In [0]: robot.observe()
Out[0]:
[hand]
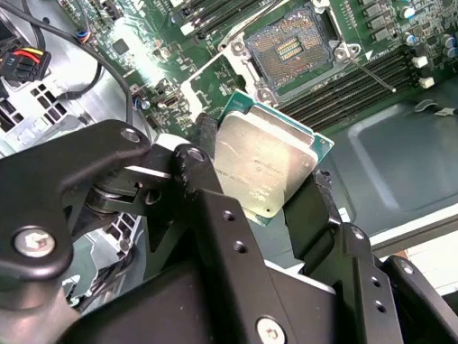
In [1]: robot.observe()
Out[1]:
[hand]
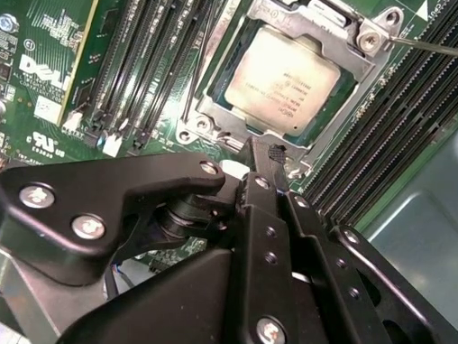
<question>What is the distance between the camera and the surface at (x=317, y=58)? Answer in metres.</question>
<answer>0.157</answer>
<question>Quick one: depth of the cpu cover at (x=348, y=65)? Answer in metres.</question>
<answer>0.154</answer>
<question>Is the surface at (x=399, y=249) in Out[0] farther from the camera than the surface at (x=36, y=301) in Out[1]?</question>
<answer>yes</answer>
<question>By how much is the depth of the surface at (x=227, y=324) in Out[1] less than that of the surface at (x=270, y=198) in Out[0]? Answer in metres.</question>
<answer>0.088</answer>
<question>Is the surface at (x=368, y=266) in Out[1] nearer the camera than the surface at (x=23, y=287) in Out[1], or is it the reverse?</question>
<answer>surface at (x=23, y=287) in Out[1]</answer>
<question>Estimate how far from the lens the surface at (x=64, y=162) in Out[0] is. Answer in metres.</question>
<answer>0.083</answer>
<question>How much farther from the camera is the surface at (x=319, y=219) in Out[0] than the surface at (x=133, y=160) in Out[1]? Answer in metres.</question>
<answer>0.034</answer>
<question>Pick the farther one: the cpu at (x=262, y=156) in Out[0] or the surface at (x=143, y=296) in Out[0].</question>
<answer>cpu at (x=262, y=156) in Out[0]</answer>
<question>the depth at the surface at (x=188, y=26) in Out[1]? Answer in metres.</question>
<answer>0.158</answer>
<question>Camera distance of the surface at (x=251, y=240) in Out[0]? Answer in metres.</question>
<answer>0.084</answer>
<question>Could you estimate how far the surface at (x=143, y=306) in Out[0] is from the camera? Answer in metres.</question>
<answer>0.064</answer>
